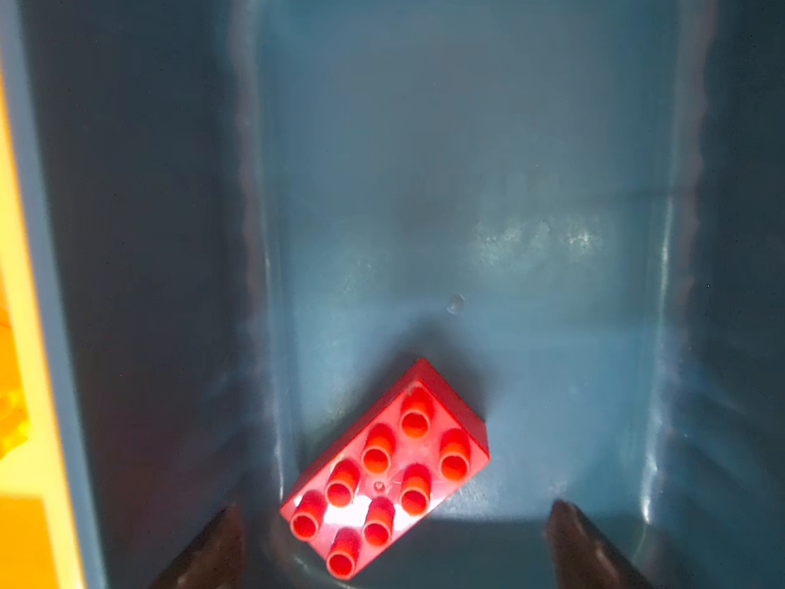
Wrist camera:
Tell me the along-axis distance from the gripper's tips to the dark blue tub @ (471, 160). Round it. The forward distance from the fingertips along the gripper's pointing direction to the dark blue tub @ (471, 160) is 0.07 metres.
how to center the jaws on the dark blue tub @ (471, 160)? left or right, up or down, how much
Round it. Depth aside, aligning with the dark blue tub @ (471, 160) needs a move of 0.02 metres to the right and 0.06 metres up.
How far is the red brick @ (384, 470) from the end of the gripper fingers? Round it. From the end effector fingertips to the red brick @ (384, 470) it is 0.03 metres.
